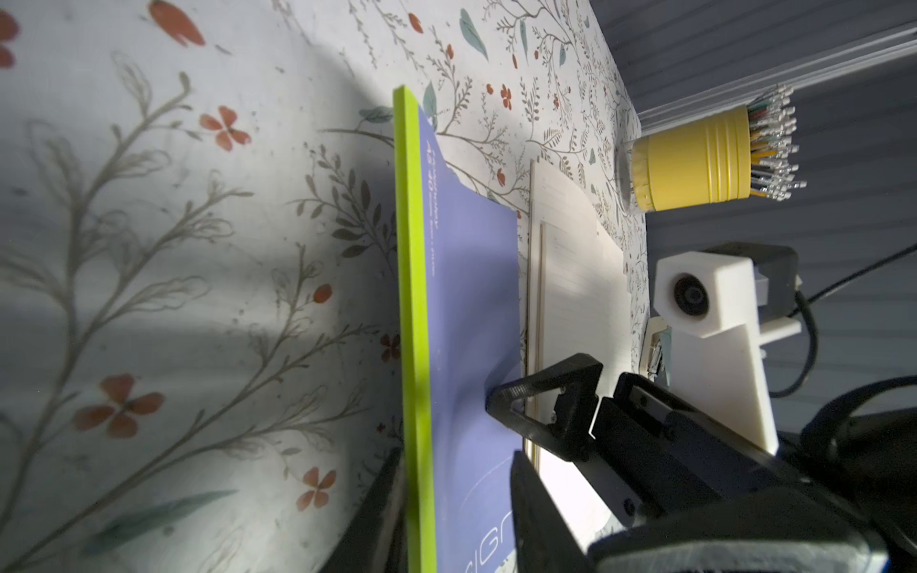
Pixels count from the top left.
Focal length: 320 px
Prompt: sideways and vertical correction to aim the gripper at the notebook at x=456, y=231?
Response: left by 0.1 cm, then up by 3.7 cm

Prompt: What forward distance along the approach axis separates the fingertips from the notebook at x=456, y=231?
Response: 9.5 cm

